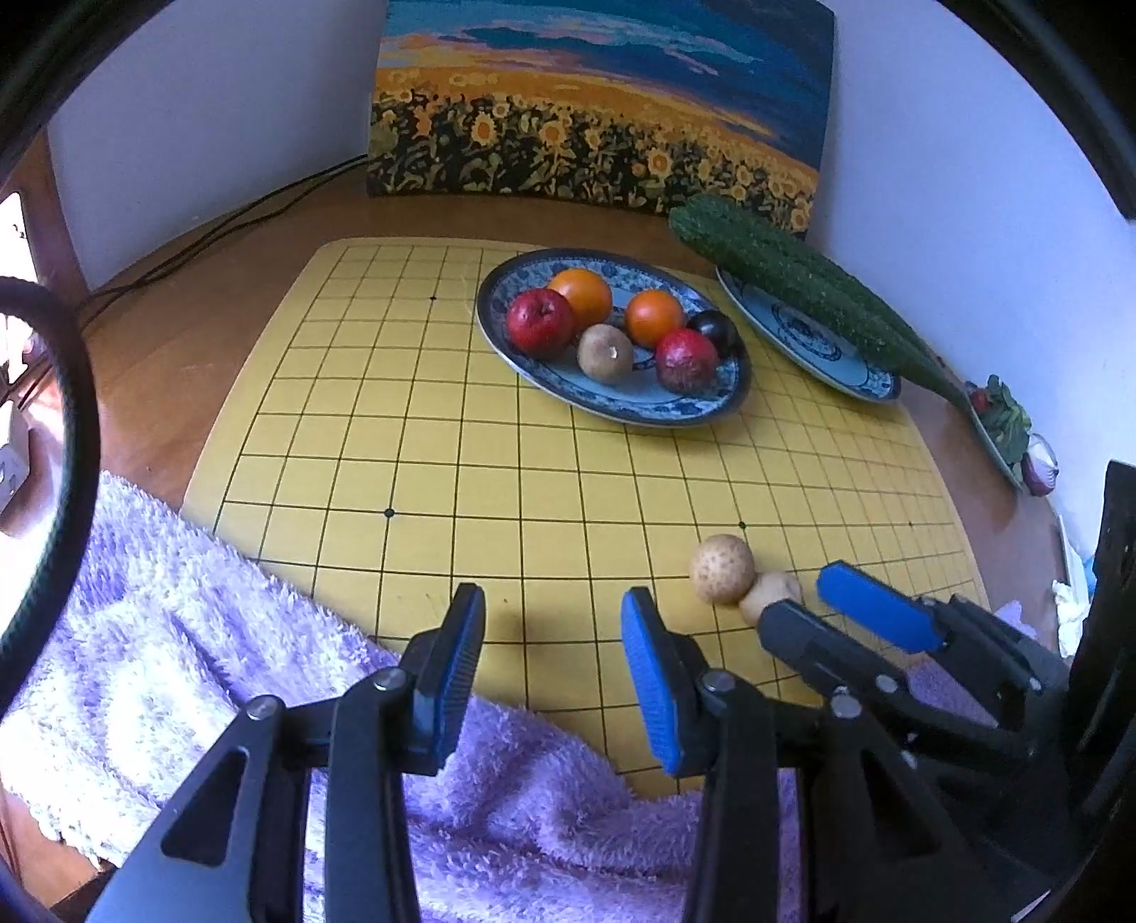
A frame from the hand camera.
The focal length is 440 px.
(1) Turned upside down by a half turn, would the image show the smooth matt yellow grid board seen at x=376, y=459 in its left half?
Solution: no
(2) If the robot kept only the left half of the image, would the part of the smooth matt yellow grid board seen at x=376, y=459 still be visible?
Solution: yes
(3) If this picture were rotated 90 degrees clockwise, which of the red apple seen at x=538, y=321 or the sunflower painting would be further left?
Solution: the red apple
